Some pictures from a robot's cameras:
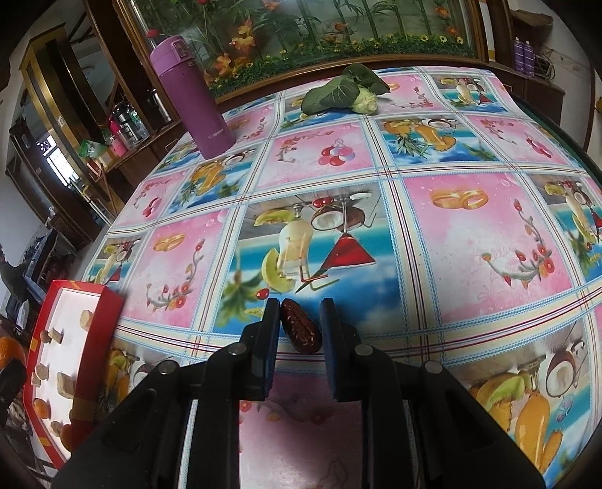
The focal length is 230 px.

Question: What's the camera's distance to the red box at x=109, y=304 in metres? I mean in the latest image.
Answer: 0.176 metres.

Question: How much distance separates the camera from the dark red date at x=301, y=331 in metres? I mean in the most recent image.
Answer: 0.116 metres.

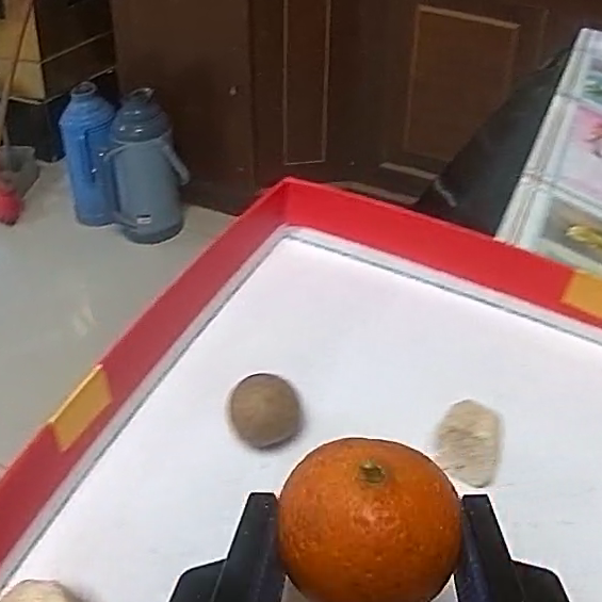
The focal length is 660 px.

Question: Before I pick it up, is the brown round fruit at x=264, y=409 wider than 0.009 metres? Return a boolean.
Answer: True

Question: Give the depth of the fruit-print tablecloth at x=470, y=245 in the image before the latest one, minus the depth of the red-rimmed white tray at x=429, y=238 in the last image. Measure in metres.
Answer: -0.136 metres.

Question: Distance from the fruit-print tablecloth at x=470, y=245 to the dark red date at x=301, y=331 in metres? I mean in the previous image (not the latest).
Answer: 0.123 metres.

